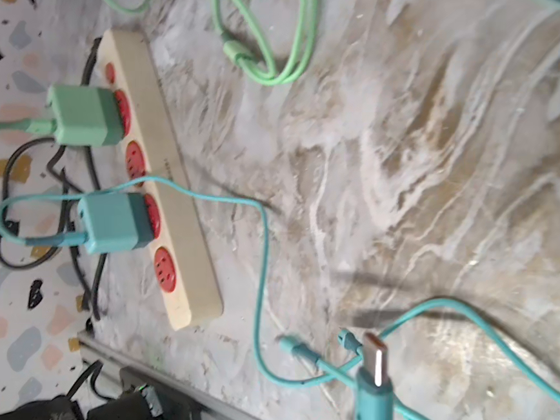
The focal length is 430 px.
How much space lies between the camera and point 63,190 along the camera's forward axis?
73.6 centimetres

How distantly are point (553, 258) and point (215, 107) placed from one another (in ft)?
0.88

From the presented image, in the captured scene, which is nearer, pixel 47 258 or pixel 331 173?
pixel 331 173

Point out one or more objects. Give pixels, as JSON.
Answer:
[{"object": "teal cable", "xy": [374, 407]}]

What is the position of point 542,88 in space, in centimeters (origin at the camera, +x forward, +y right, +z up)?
(15.5, 10.2, 4.5)

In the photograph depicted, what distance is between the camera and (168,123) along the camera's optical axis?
0.42 metres

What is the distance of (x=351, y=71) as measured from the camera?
23.7 cm

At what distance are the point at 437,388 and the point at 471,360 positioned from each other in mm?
28

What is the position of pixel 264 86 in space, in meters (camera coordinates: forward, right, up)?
(0.302, -0.006, 0.074)

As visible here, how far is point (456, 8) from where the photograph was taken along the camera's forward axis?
18.3cm

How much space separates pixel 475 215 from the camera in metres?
0.18

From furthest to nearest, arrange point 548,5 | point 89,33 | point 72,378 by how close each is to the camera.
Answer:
point 72,378, point 89,33, point 548,5

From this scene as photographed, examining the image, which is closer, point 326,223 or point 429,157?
point 429,157

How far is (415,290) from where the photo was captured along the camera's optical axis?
8.43 inches

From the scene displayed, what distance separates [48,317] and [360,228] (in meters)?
0.67

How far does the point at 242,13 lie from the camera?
12.37 inches

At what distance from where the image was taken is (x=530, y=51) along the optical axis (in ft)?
0.52

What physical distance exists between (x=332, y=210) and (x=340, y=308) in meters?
0.06
